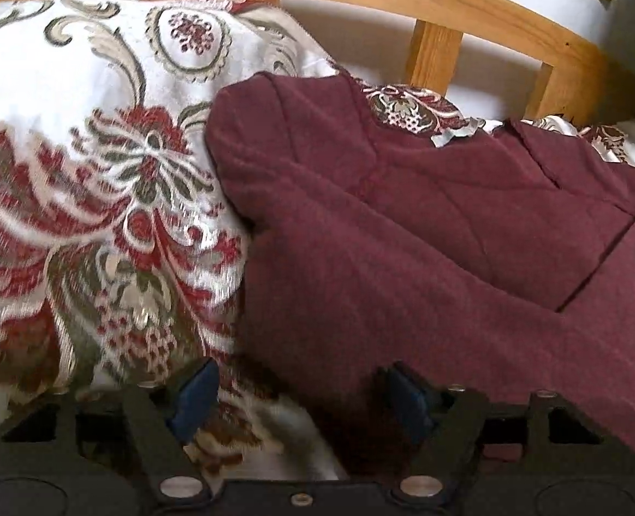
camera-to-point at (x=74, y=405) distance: 8.1 centimeters
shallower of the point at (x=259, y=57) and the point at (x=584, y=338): the point at (x=584, y=338)
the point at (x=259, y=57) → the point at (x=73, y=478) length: 28.0 centimeters
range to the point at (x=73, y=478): 5.4 centimeters
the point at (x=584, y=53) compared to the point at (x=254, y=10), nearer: the point at (x=254, y=10)
